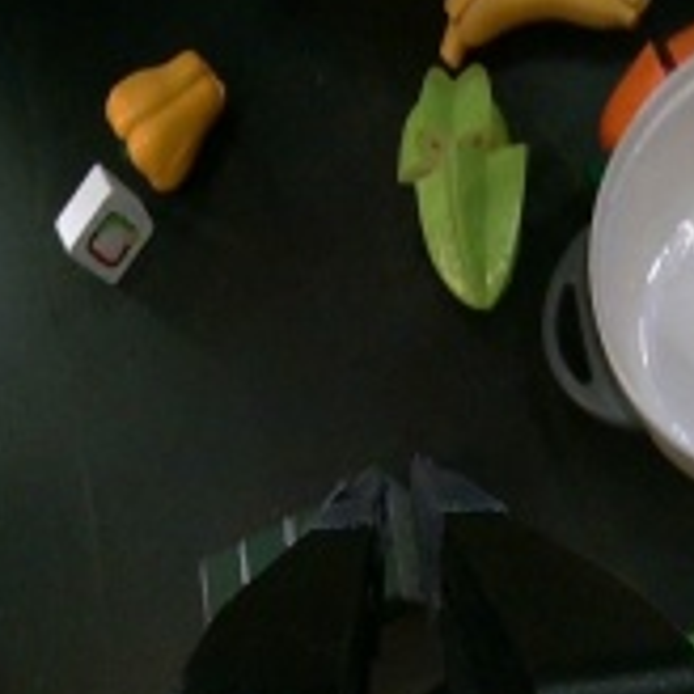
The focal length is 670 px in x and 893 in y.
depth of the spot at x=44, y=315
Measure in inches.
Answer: about 16.5 in
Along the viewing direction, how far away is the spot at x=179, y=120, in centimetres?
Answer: about 35.9 cm
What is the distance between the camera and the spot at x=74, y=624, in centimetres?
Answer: about 33.7 cm
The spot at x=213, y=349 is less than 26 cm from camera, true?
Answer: no
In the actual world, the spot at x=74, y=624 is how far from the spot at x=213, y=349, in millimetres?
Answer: about 129 mm
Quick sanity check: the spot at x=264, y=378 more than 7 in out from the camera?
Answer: yes
